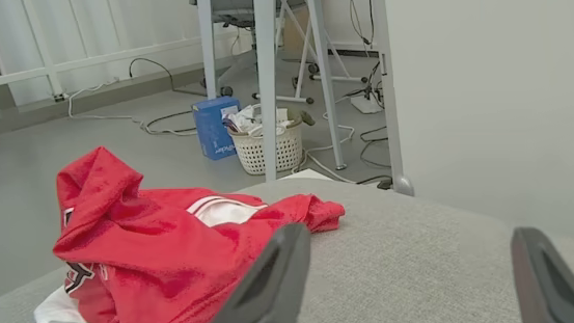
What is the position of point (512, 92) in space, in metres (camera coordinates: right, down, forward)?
(0.293, -0.092, 0.632)

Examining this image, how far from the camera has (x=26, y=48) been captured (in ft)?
9.795

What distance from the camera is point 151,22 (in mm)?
3278

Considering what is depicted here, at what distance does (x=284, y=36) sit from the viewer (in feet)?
9.752

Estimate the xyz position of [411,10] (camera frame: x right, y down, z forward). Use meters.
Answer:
(0.180, -0.218, 0.729)

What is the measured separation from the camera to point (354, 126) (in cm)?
206.8

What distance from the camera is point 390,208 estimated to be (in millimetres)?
515

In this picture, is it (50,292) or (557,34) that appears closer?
(50,292)

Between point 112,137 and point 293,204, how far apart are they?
222.6 centimetres

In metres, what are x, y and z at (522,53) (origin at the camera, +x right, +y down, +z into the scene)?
(0.293, -0.137, 0.602)

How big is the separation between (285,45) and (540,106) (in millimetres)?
2489

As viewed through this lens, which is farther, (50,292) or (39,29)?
(39,29)

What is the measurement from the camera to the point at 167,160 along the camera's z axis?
2.067m

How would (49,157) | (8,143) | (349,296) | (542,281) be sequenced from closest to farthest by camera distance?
(542,281)
(349,296)
(49,157)
(8,143)

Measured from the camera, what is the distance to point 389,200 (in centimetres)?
53.9

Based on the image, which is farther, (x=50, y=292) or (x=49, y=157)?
(x=49, y=157)

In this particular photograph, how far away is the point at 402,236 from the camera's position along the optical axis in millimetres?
442

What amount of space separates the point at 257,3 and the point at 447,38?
0.669 metres

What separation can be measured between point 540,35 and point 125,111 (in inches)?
106.60

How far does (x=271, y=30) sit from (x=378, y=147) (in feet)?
2.188

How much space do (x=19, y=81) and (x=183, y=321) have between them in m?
2.981

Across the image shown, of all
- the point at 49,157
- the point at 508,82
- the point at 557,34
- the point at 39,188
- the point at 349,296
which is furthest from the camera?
the point at 49,157

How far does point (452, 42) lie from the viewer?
0.688 metres
